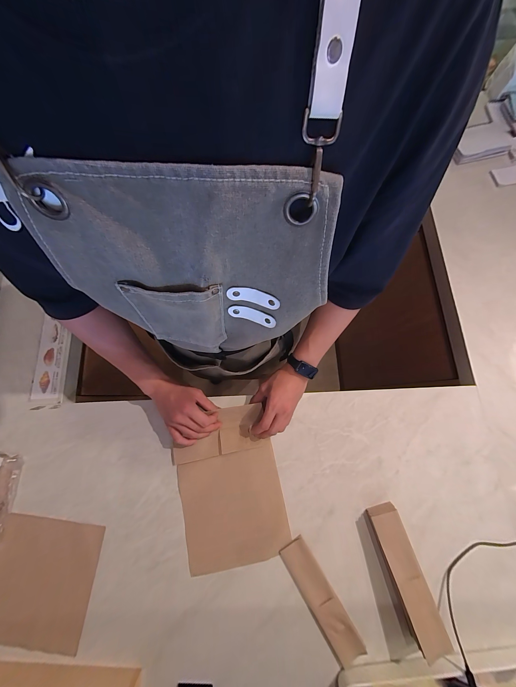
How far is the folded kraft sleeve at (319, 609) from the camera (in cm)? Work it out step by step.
Endpoints: (290, 542), (355, 660)
Actual size ~ 24.5 cm
Size in pixels = sqrt((355 - 290)**2 + (660 - 542)**2) = 135 px
Focal length ~ 230 px
Distance from the camera = focal length * actual size / size in pixels = 230 * 24.5 / 135 = 41.7 cm
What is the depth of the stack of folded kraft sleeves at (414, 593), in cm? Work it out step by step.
Endpoints: (374, 505), (438, 659)
Actual size ~ 29.4 cm
Size in pixels = sqrt((438 - 374)**2 + (659 - 505)**2) = 167 px
Distance from the camera = focal length * actual size / size in pixels = 230 * 29.4 / 167 = 40.5 cm
